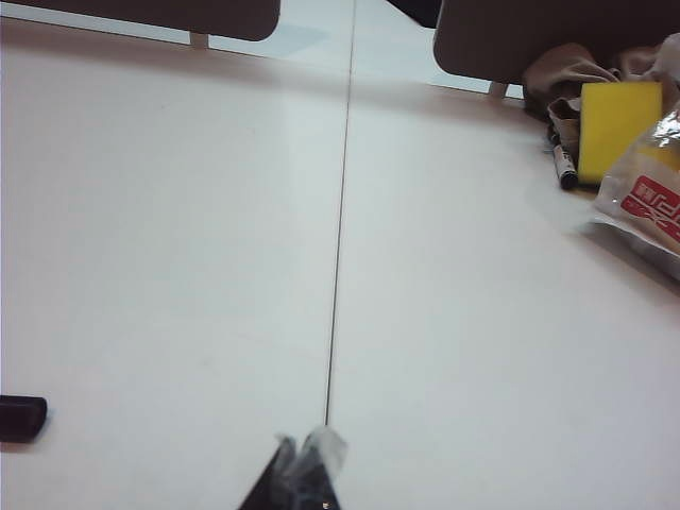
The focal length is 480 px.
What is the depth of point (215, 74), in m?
0.570
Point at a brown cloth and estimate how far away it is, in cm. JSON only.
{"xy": [563, 74], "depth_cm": 55.5}
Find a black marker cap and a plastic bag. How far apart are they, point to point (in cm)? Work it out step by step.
Black marker cap: pixel (21, 418), depth: about 19.8 cm
Plastic bag: pixel (648, 196), depth: about 37.0 cm
Offset across the image: about 38.0 cm
Depth offset = 37.0 - 19.8 = 17.2 cm
Distance = sqrt(offset across the image^2 + depth offset^2) = sqrt(38.0^2 + 17.2^2) = 41.7 cm
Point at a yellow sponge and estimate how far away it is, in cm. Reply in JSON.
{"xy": [616, 128], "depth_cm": 46.2}
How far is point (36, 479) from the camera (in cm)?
19.0
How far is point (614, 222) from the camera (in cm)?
38.6
